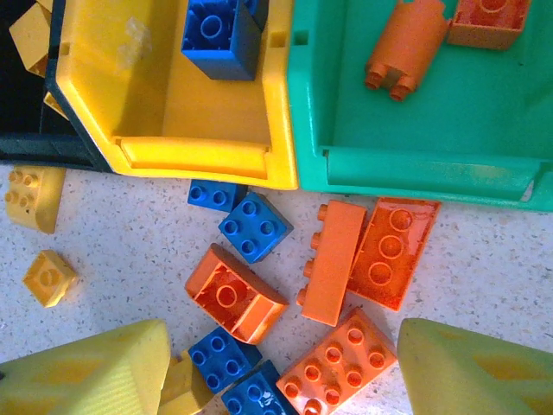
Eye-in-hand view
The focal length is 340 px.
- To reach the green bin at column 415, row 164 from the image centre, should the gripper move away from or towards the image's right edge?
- towards
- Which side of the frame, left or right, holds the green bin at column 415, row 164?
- right
